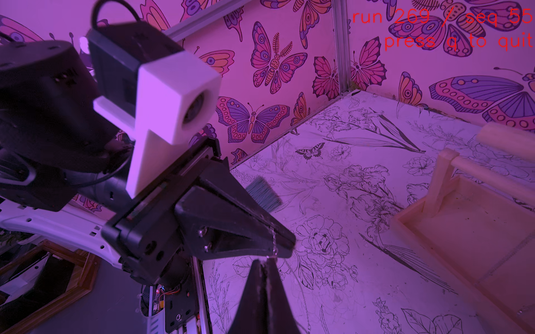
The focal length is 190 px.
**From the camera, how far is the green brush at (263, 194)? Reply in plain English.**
Looks like 0.514 m.

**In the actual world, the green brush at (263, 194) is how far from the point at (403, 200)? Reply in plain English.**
~0.314 m

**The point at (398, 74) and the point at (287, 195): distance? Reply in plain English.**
Roughly 0.484 m in a straight line.

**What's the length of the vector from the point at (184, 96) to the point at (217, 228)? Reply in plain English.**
Roughly 0.077 m in a straight line.

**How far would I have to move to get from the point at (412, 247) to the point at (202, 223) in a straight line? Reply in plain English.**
Around 0.369 m, point to point.

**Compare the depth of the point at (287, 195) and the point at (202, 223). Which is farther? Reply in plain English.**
The point at (287, 195) is further.

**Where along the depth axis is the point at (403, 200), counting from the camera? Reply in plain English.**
0.383 m, roughly.

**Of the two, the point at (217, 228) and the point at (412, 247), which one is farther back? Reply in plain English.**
I'd go with the point at (412, 247).

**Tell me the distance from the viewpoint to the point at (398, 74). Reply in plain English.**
That's 0.571 m.

